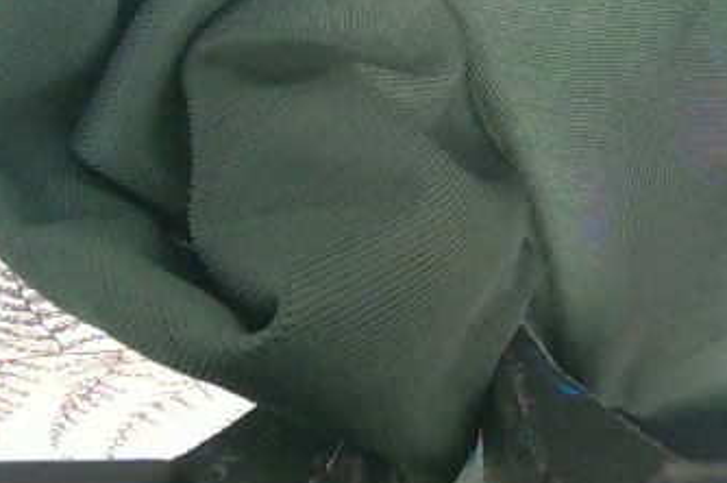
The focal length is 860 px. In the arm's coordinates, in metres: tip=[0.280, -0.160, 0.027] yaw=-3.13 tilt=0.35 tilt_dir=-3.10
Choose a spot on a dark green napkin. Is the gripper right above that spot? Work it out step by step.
Dark green napkin: pixel (338, 88)
Spot straight below the gripper: (416, 256)
Gap right in the picture ~ -0.013 m
Gap up in the picture ~ 0.061 m
Picture right, in the arm's axes = (cos(yaw), sin(yaw)) = (cos(-3.13), sin(-3.13)) = (-1.000, -0.012)
Picture up, in the arm's axes = (-sin(yaw), cos(yaw)) = (0.012, -1.000)
Move = gap right * picture right + gap up * picture up = -0.013 * (-1.000, -0.012) + 0.061 * (0.012, -1.000) = (0.014, -0.061) m
Goal = tip + move = (0.280, -0.160) + (0.014, -0.061) = (0.294, -0.221) m
Length of the move = sqrt(0.014**2 + (-0.061)**2) = 0.063 m
Lined up (within 0.02 m)? 0.063 >= 0.02, so no
